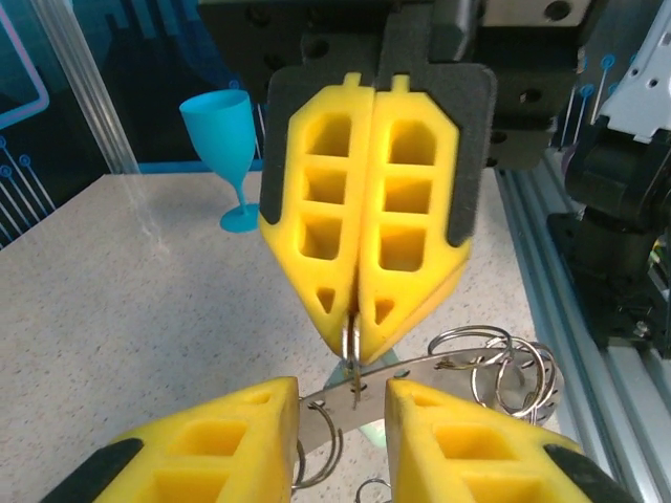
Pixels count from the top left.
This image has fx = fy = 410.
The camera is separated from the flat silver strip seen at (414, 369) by 11.0 cm.
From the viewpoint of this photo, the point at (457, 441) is 7.3 cm away.
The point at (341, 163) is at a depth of 9.4 cm.
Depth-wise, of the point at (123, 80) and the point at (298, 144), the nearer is the point at (298, 144).
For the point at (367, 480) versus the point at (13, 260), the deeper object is the point at (13, 260).
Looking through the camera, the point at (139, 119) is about 76.8 cm away.
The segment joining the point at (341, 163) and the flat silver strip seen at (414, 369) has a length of 5.8 cm.
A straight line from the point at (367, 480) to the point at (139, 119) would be 74.7 cm long.
